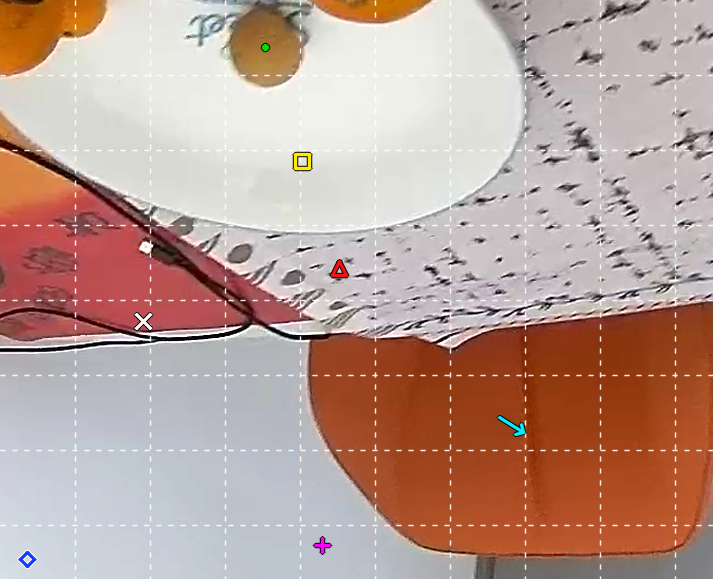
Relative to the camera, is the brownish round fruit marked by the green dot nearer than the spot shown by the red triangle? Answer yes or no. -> Yes
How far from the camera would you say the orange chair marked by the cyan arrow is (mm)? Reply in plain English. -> Close to 825 millimeters.
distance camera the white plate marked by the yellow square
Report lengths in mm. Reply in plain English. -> Its depth is about 337 millimeters.
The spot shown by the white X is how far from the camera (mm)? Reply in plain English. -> Its depth is about 691 millimeters.
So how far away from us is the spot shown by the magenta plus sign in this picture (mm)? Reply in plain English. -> 1332 millimeters.
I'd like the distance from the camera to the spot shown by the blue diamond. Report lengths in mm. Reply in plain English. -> Looks like 873 millimeters.
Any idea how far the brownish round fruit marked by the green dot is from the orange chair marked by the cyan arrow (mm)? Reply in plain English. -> Estimated: 647 millimeters.
